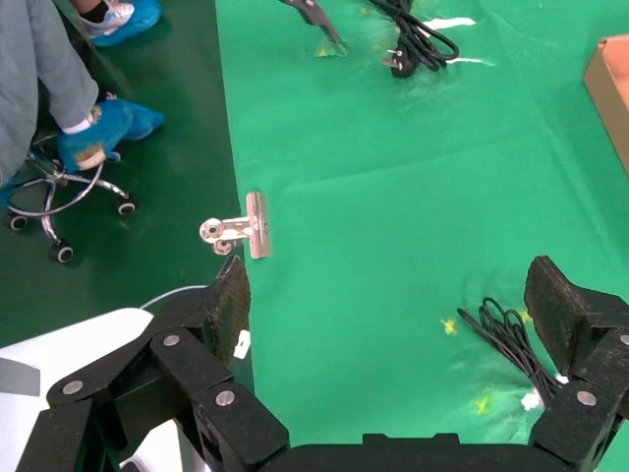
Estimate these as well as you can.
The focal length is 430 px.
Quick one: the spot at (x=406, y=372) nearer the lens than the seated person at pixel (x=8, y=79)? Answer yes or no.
yes
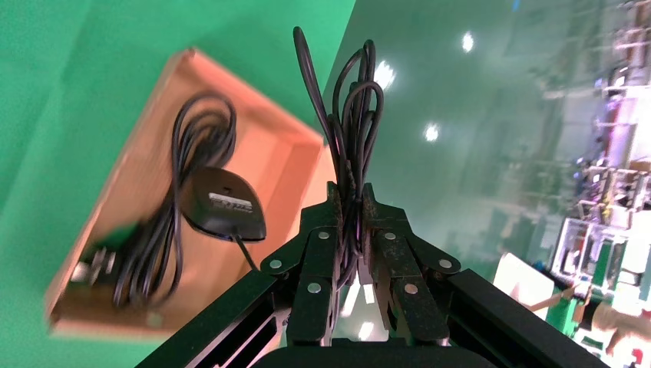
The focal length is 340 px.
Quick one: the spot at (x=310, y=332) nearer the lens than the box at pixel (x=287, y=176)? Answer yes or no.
yes
